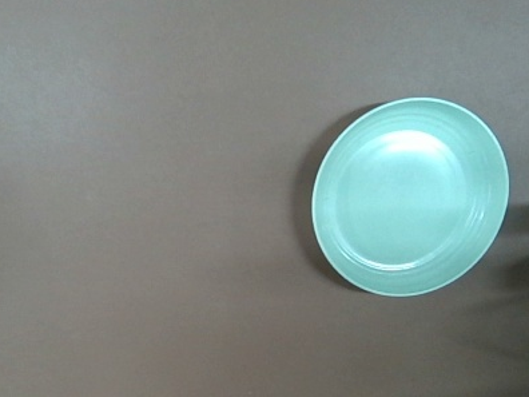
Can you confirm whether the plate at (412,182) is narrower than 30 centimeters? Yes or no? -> Yes
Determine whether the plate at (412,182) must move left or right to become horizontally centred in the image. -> Left
